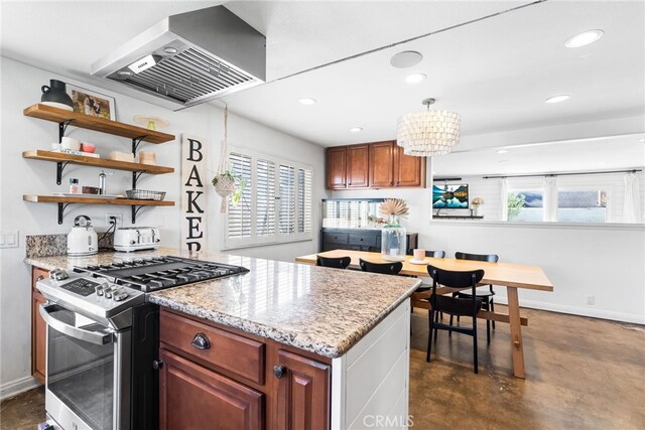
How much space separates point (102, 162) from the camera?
2.13 meters

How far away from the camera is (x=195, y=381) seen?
3.48 ft

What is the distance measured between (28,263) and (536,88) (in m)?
4.17

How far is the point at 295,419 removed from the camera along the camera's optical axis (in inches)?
32.7

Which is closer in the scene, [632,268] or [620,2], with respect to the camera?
[620,2]

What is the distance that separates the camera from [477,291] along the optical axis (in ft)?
9.74

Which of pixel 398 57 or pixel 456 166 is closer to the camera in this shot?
pixel 398 57

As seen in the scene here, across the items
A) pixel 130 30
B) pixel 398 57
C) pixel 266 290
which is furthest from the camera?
pixel 398 57

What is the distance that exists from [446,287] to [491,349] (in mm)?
776

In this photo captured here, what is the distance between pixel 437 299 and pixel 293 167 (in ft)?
8.95

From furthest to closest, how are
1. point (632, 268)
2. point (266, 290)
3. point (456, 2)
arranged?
point (632, 268), point (456, 2), point (266, 290)

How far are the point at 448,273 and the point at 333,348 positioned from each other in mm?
1923

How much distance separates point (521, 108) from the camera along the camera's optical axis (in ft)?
9.91

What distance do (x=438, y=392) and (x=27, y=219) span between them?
3132mm

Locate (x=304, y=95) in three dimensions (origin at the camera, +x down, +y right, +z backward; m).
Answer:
(-1.15, -0.17, -2.79)

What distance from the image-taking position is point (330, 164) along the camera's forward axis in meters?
5.05

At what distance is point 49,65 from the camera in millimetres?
2064

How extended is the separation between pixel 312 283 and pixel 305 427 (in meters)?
0.65

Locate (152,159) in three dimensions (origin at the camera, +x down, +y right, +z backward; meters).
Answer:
(-0.48, -1.46, -2.50)

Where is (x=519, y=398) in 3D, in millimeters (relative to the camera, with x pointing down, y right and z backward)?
(1266, 1360, -2012)

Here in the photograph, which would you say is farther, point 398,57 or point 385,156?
point 385,156

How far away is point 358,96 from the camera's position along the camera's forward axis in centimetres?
279

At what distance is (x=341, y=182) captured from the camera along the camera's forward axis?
16.1 feet
